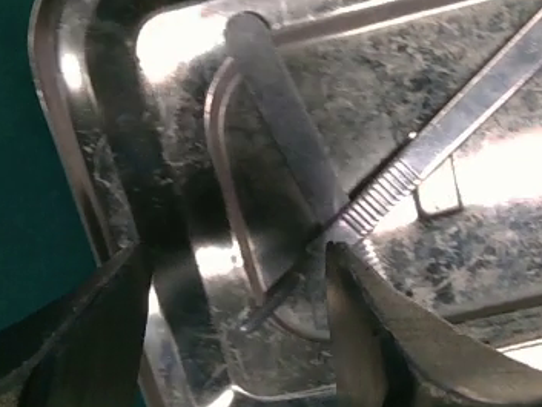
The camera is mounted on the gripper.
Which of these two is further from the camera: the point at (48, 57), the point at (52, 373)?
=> the point at (48, 57)
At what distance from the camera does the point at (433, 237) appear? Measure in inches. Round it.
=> 7 inches
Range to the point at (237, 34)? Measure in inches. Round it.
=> 6 inches
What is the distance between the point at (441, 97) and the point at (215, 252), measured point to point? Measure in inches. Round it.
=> 3 inches
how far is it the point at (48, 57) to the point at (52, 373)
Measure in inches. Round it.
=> 4 inches
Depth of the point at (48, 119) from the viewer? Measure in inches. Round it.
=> 6 inches
